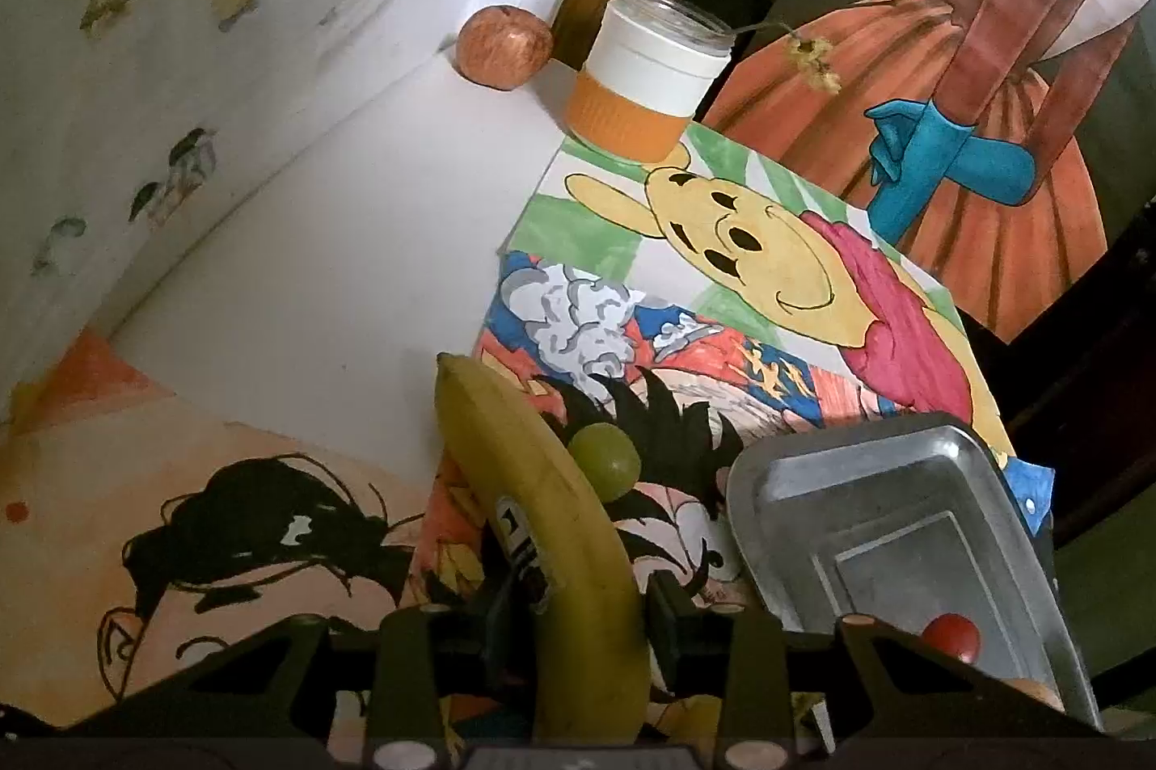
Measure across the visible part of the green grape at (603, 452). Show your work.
Physical size ~ 2.5 cm
Edges: (586, 426), (629, 491)
Size in the image = sqrt((629 - 586)**2 + (491 - 426)**2) = 78 px
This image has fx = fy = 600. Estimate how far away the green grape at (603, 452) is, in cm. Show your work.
Depth = focal length * physical size / size in the image = 600 * 2.5 / 78 = 19.2 cm
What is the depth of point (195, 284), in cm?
18.3
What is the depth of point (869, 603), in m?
0.224
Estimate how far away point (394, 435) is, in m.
0.188
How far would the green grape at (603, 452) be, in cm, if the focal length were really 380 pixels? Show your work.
Depth = focal length * physical size / size in the image = 380 * 2.5 / 78 = 12.2 cm
